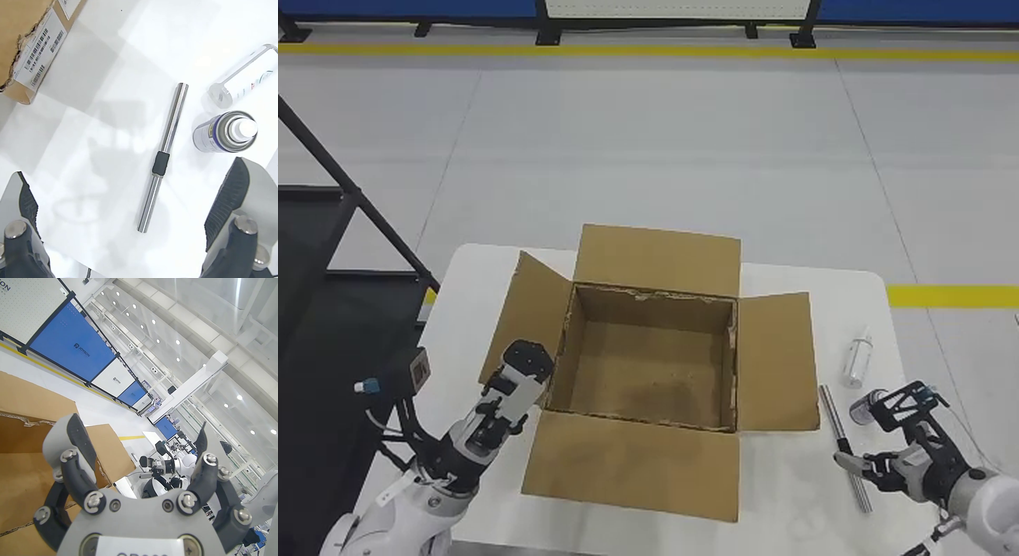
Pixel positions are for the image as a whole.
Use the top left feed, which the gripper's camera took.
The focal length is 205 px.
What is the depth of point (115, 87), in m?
0.31
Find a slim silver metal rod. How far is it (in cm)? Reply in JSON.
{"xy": [169, 138], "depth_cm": 30.3}
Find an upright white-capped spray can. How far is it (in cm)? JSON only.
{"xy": [225, 133], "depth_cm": 21.1}
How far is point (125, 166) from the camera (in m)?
0.32
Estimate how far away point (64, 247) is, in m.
0.33
